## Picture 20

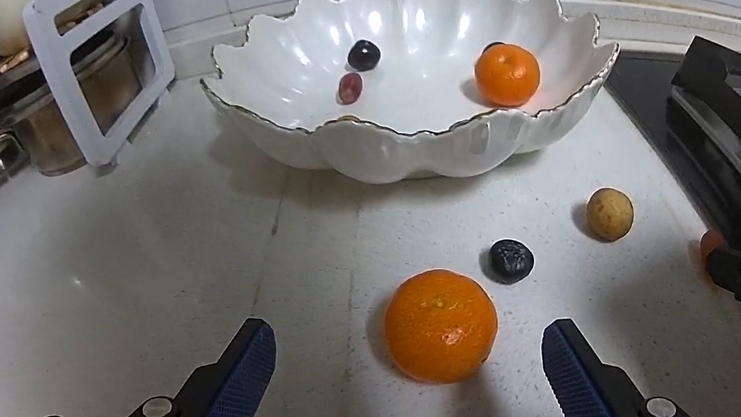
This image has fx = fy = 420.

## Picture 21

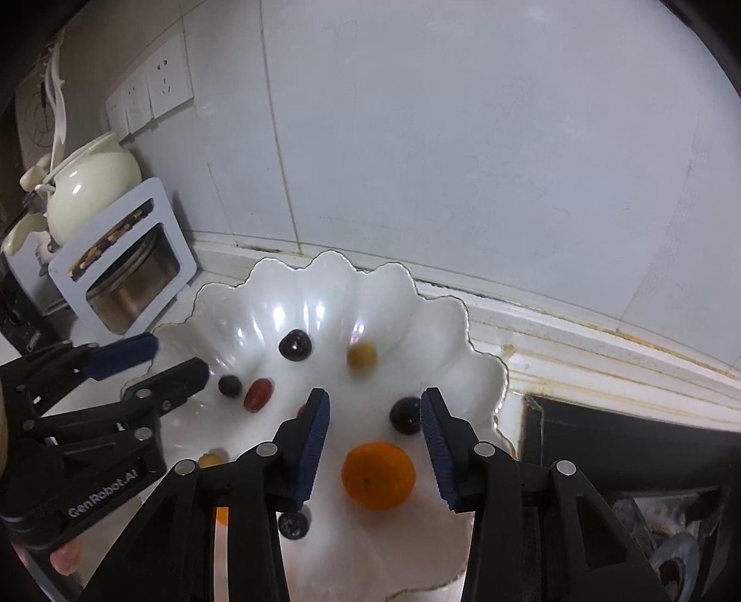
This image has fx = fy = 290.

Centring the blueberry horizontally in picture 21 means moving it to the right.
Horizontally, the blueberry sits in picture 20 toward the right.
